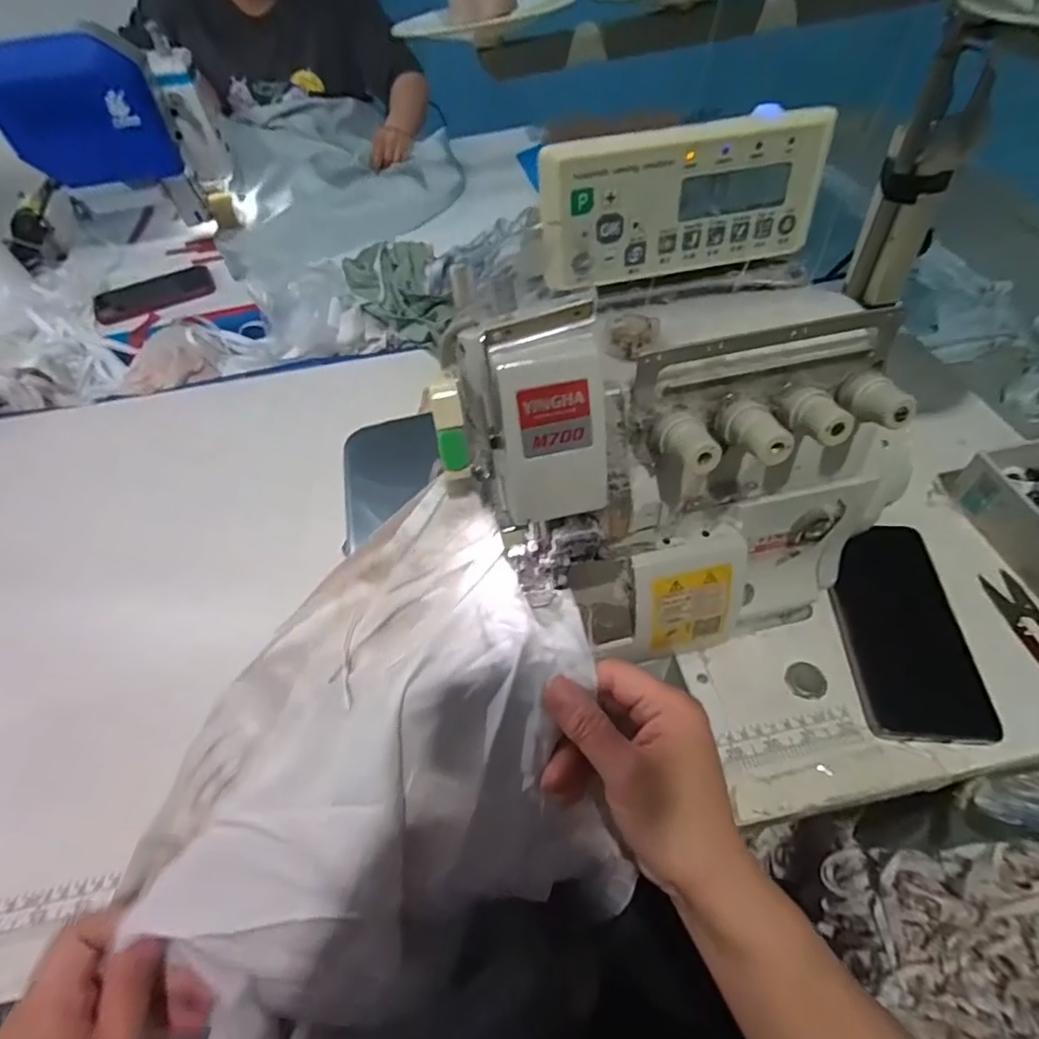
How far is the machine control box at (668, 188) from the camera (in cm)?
30.3
